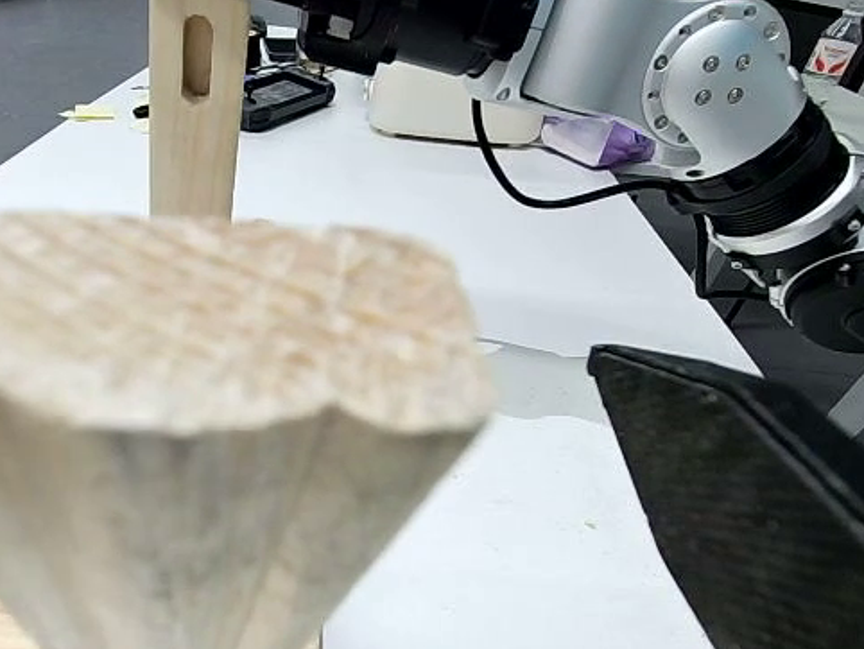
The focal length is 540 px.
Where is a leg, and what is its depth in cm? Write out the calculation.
Location: (199, 20)
Endpoints: (152, 86), (241, 89)
Size in the image = √((241 - 152)² + (89 - 86)²) = 89 px
Actual size ≈ 2.8 cm
Depth = focal length × actual size / size in the image = 540 × 2.8 / 89 = 17.0 cm
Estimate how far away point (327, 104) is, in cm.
78.5
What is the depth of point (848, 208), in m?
0.258
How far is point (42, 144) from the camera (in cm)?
61.2
